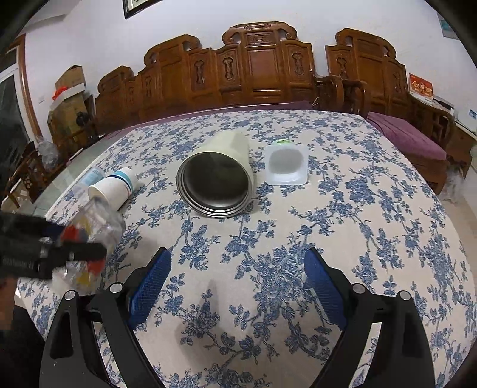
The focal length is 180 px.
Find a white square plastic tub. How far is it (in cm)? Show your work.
Location: (286, 164)
Opposite edges: (264, 162), (308, 162)
Size in pixels = 308 − 264 = 44 px
True size ≈ 6.3 cm
Depth = focal length × true size / size in pixels = 180 × 6.3 / 44 = 25.8 cm
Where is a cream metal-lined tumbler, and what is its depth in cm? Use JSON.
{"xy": [217, 179], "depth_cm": 24.2}
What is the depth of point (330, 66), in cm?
88.2
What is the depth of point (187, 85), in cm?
115.7
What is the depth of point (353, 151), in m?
0.324
